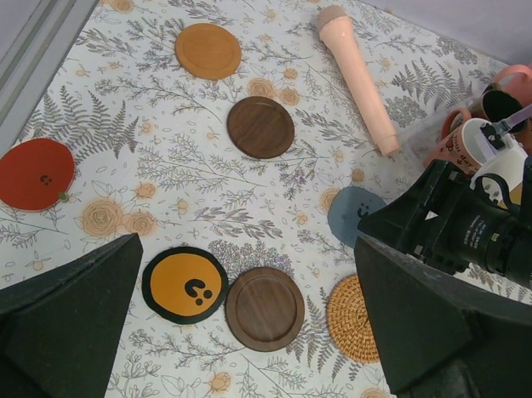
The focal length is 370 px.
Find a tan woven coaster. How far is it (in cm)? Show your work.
Location: (346, 315)
Edges: (338, 283), (358, 361)
Size in pixels = √((358 − 338)² + (361 − 283)²) = 81 px
Actual size ≈ 8.8 cm
Depth = focal length × actual size / size in pixels = 370 × 8.8 / 81 = 40.2 cm
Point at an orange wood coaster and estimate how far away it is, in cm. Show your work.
Location: (208, 54)
Edges: (175, 51), (240, 51)
Size in pixels = 240 − 175 = 65 px
Actual size ≈ 8.9 cm
Depth = focal length × actual size / size in pixels = 370 × 8.9 / 65 = 50.7 cm
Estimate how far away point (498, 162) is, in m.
0.351
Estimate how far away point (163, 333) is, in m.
0.375
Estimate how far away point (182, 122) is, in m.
0.458
